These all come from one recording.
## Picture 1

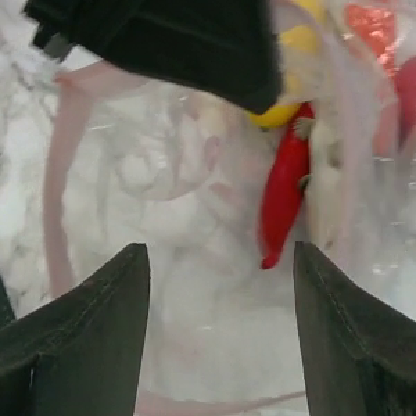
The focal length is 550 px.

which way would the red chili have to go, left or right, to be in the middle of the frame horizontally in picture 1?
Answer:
left
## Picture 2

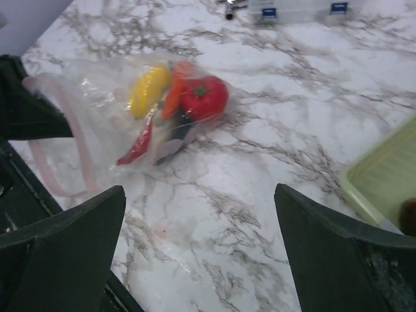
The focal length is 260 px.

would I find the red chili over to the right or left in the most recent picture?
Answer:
left
